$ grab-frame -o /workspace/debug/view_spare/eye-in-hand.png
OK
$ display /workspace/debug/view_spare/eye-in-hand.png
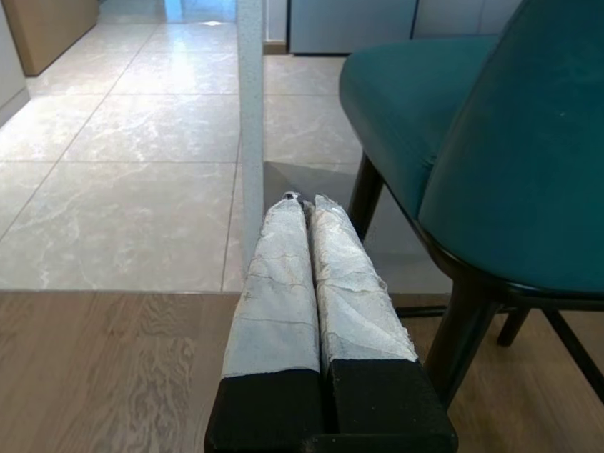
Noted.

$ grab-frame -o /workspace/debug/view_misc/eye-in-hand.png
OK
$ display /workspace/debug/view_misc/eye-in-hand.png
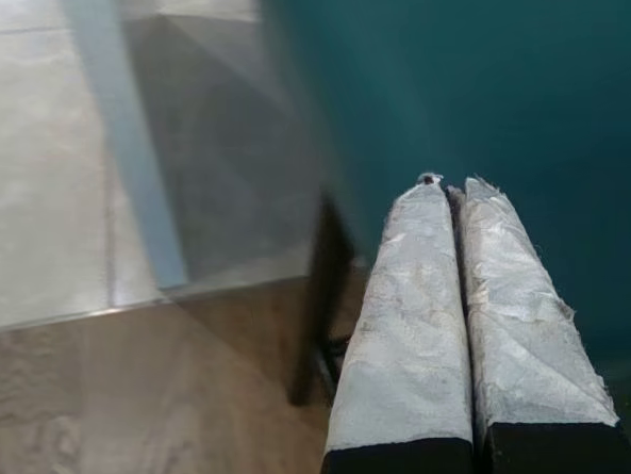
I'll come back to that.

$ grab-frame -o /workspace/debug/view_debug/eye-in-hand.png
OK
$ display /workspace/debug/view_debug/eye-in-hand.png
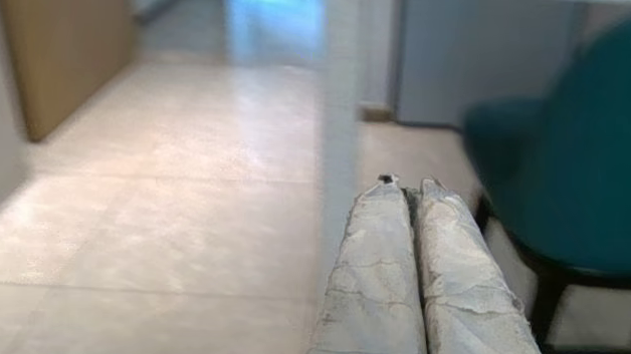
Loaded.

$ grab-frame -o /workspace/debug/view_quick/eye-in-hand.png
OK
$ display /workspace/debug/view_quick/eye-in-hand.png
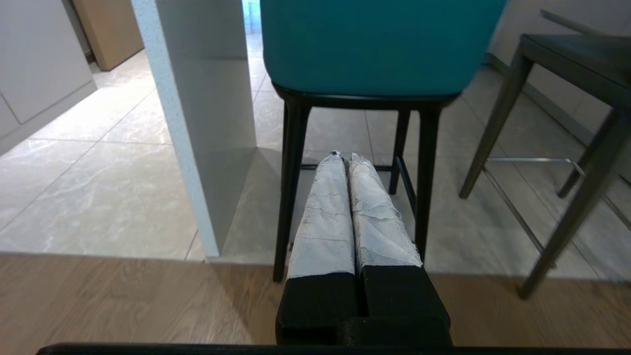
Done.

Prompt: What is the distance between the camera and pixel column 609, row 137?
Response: 25.0 inches, roughly.

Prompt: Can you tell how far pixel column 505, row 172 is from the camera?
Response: 54.0 inches from the camera.

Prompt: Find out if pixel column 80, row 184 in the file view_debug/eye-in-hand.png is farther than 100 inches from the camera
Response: no

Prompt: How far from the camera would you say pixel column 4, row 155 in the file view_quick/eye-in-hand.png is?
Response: About 52.9 inches from the camera.

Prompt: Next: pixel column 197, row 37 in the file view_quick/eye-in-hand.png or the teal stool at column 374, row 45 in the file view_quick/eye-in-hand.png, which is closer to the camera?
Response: It's the teal stool at column 374, row 45 in the file view_quick/eye-in-hand.png.

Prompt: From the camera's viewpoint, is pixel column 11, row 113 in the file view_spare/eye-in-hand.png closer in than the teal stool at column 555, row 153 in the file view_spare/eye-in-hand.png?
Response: no

